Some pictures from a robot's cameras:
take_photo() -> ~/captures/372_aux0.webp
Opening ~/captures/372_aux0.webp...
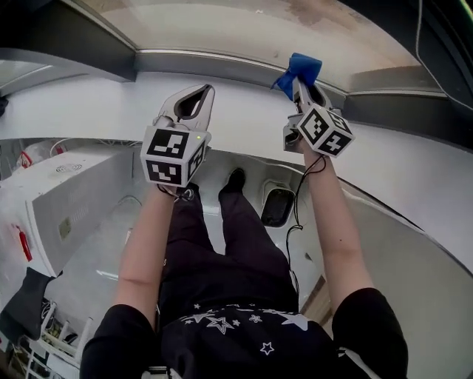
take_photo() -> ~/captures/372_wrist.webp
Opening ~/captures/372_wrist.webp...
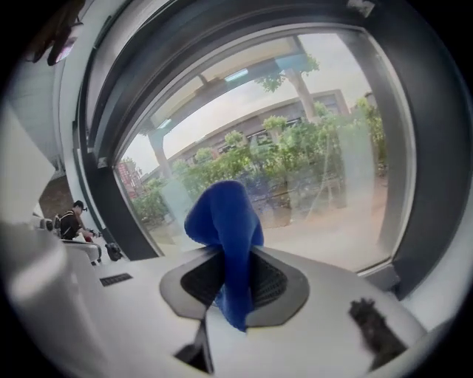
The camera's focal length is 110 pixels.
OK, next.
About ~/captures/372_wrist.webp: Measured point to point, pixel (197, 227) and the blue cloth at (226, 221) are 4 cm apart.
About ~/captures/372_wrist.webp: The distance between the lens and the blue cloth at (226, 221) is 10 cm.
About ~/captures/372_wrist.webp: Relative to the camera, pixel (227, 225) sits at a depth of 9 cm.
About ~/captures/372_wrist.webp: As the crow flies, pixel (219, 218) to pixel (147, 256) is 56 cm.
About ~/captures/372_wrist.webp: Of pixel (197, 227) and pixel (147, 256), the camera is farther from pixel (147, 256).
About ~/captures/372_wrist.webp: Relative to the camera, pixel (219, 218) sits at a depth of 10 cm.
